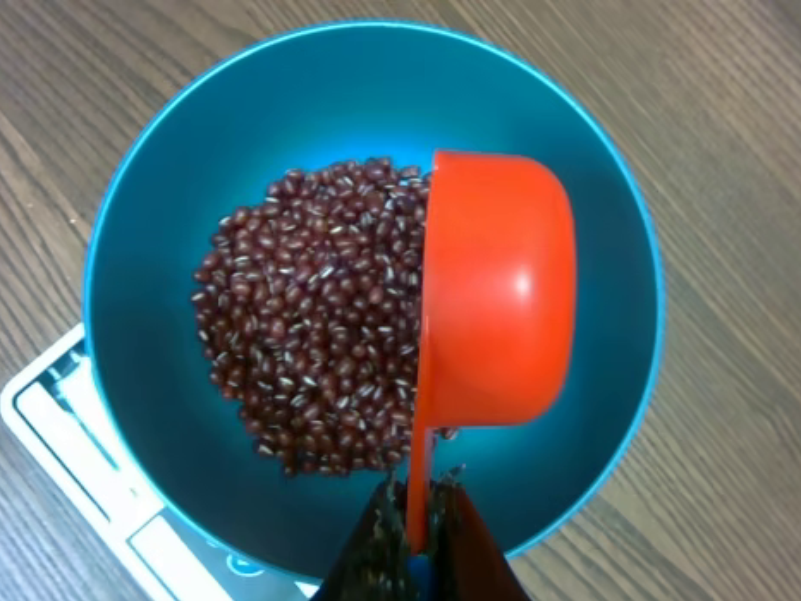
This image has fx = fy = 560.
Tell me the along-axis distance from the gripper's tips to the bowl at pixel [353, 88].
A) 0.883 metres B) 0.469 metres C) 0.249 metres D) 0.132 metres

D) 0.132 metres

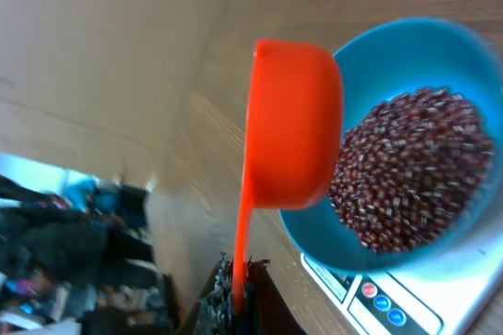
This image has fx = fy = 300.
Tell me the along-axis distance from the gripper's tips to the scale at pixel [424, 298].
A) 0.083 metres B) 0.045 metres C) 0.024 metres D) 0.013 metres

A) 0.083 metres

